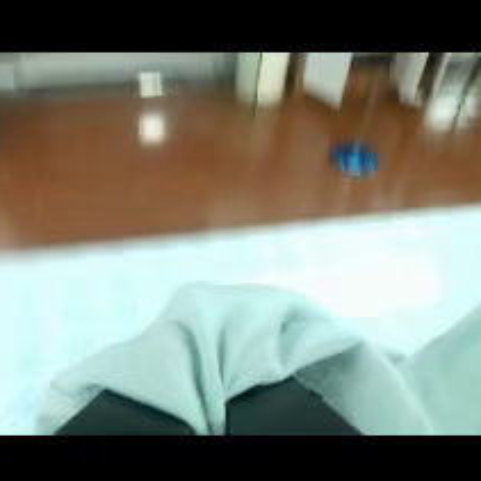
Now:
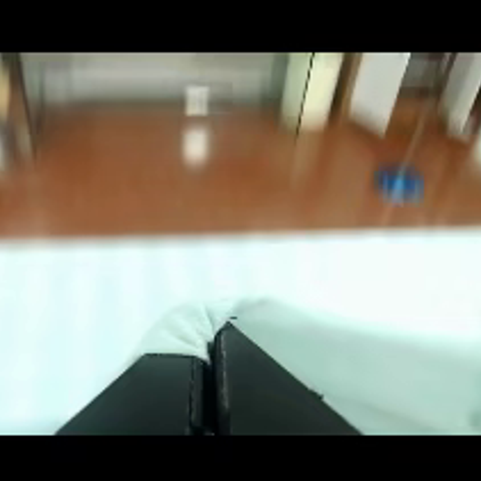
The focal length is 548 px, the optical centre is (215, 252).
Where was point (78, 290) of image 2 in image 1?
[48, 301]
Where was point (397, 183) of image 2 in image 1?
[354, 155]
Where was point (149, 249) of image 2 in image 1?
[115, 252]
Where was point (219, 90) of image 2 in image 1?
[172, 70]
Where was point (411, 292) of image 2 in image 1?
[373, 275]
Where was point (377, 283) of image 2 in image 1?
[340, 268]
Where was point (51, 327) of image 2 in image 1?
[24, 342]
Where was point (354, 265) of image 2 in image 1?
[317, 252]
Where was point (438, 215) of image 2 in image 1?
[396, 184]
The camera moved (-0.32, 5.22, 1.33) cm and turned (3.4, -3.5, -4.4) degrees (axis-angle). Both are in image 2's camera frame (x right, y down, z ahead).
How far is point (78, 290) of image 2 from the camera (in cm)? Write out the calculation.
Same point in image 1: (48, 301)
Lens distortion: small
With the camera's turn undone = (48, 301) rotated by (-3.4, 3.5, 4.4) degrees = (79, 321)
Parallax in y = 321 - 290 = 31 px
Pixels from centre = 321 - 252 = 69 px
Depth = (focal length * move down - pixels from centre * move ahead) / parallax = (548 * 5.22 - 69 * 1.33) / 31 = (2860.56 - 91.77) / 31 = 2768.79 / 31 = 89.3 cm
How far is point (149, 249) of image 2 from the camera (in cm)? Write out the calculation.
Same point in image 1: (115, 252)
Lens distortion: small
With the camera's turn undone = (115, 252) rotated by (-3.4, 3.5, 4.4) degrees = (148, 278)
Parallax in y = 278 - 249 = 29 px
Pixels from centre = 278 - 252 = 26 px
Depth = (focal length * move down - pixels from centre * move ahead) / parallax = (548 * 5.22 - 26 * 1.33) / 29 = (2860.56 - 34.58) / 29 = 2825.98 / 29 = 97.4 cm
